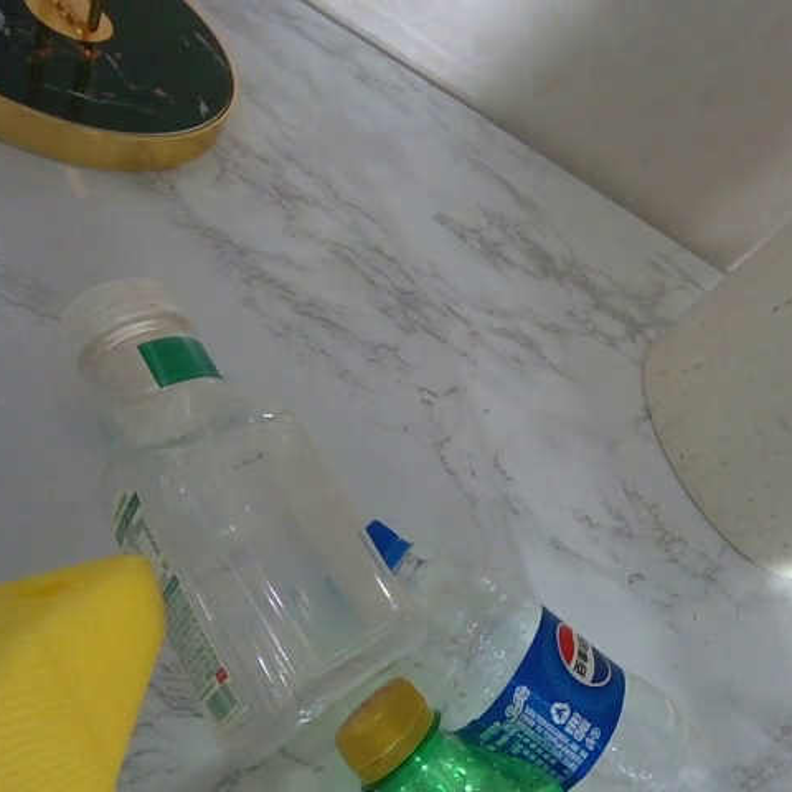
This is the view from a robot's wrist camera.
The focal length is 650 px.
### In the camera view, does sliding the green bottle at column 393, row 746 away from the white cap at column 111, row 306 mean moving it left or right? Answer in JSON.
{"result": "right"}

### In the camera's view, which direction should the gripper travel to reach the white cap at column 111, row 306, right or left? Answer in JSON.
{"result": "left"}

